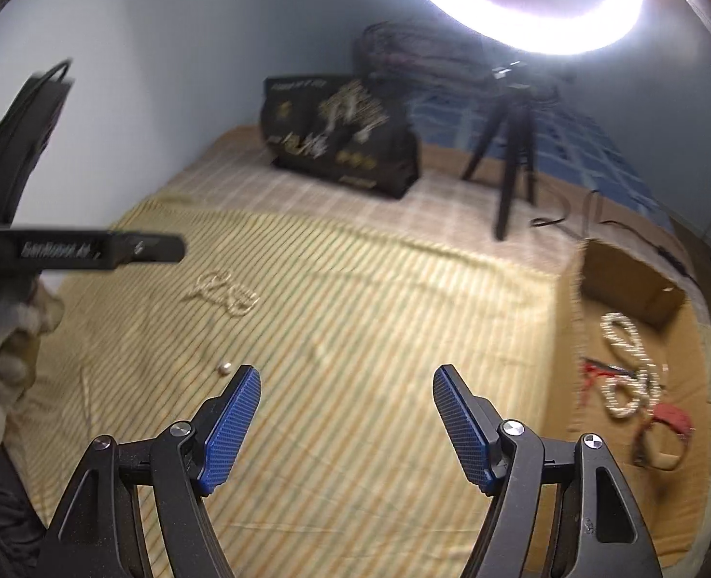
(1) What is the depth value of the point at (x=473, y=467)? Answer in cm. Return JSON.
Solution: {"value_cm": 6.9}
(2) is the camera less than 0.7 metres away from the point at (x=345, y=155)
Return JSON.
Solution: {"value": true}
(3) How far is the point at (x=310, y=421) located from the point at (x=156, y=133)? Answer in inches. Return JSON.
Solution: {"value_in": 20.3}
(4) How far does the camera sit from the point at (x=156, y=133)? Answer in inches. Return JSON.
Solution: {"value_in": 14.9}
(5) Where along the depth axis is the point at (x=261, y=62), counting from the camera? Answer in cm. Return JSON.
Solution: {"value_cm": 52.0}
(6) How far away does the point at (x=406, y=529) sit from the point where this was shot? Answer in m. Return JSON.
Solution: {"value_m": 0.134}
